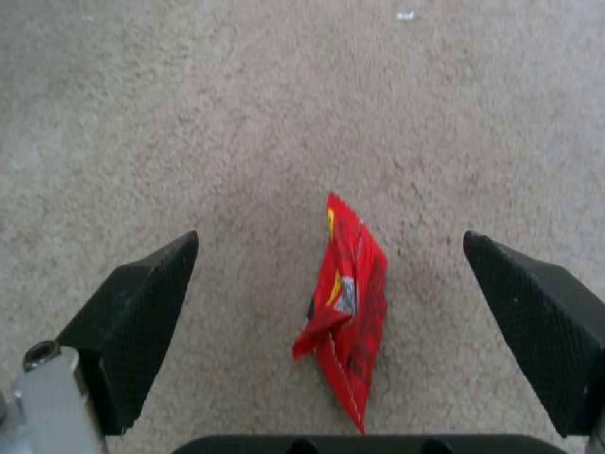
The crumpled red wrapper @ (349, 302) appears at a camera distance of 15 cm.
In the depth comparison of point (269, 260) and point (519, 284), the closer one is point (519, 284).
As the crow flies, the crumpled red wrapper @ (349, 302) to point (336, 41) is 17 cm.
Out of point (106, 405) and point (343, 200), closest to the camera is point (106, 405).
